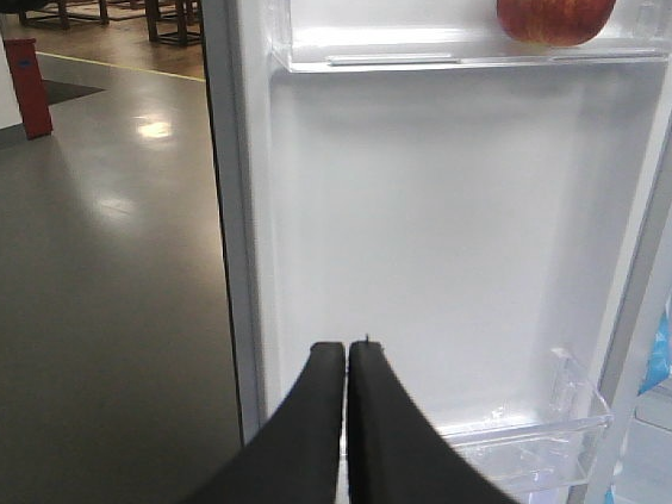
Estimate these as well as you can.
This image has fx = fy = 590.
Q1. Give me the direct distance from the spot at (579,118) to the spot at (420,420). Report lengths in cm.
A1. 44.7 cm.

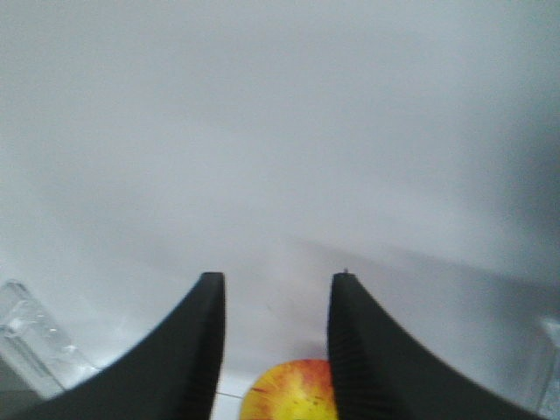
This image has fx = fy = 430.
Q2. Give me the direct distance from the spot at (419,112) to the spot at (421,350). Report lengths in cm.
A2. 9.1 cm.

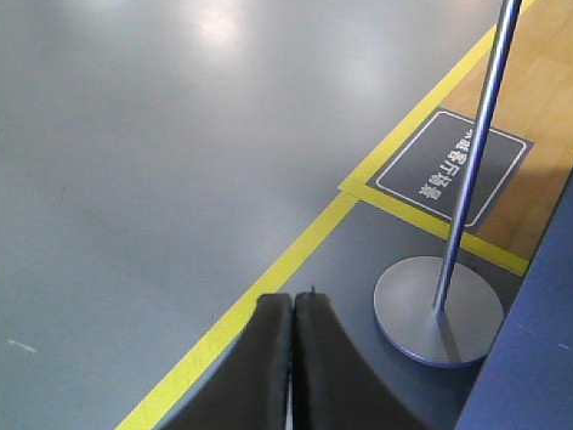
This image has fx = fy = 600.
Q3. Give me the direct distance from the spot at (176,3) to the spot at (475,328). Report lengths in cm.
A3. 178.1 cm.

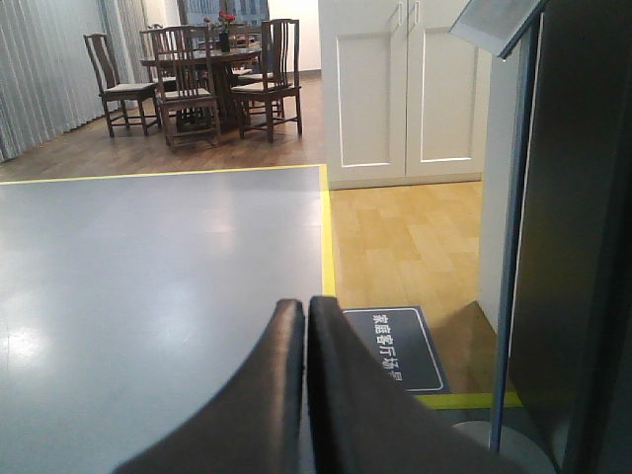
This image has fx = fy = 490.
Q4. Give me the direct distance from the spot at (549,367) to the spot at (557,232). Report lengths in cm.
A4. 31.8 cm.

